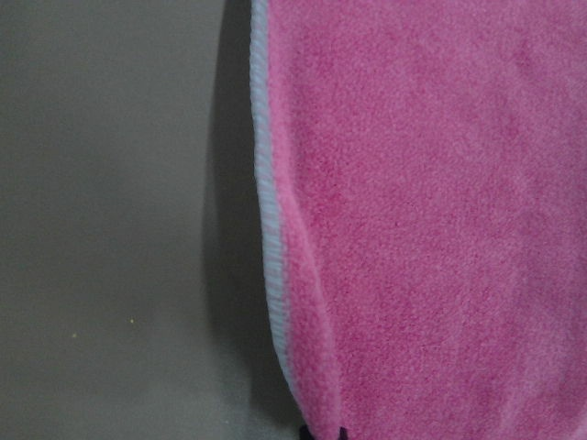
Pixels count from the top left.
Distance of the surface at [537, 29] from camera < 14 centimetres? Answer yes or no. No
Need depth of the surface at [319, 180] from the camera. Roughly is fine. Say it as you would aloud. Sixteen centimetres
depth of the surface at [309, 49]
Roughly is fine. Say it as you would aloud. Sixteen centimetres
